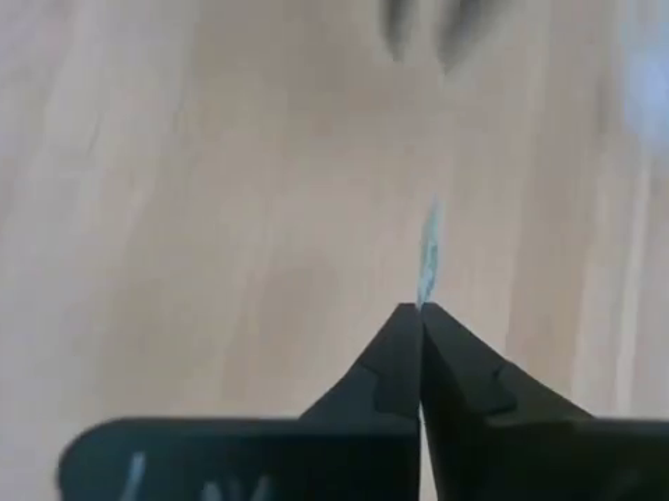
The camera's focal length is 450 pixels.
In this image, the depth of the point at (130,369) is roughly 7.3 in.
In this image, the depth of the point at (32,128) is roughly 7.3 in.
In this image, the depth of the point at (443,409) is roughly 2.9 in.
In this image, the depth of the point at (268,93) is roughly 8.5 in.
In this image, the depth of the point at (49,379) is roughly 7.0 in.
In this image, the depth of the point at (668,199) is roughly 11.4 in.
